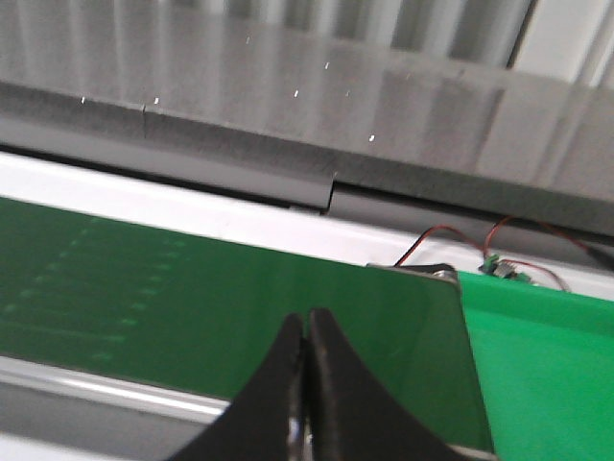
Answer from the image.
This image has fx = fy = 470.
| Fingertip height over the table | 20.8 cm |
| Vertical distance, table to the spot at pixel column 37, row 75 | 9.3 cm |
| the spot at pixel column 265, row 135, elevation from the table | 9.2 cm |
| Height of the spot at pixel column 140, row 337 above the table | 6.9 cm |
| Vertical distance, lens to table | 29.5 cm |
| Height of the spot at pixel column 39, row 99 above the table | 8.4 cm |
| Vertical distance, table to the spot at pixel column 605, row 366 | 0.0 cm |
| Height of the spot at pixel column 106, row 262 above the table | 7.0 cm |
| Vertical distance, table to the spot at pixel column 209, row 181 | 1.8 cm |
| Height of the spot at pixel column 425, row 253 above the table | 0.0 cm |
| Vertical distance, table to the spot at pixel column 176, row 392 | 6.7 cm |
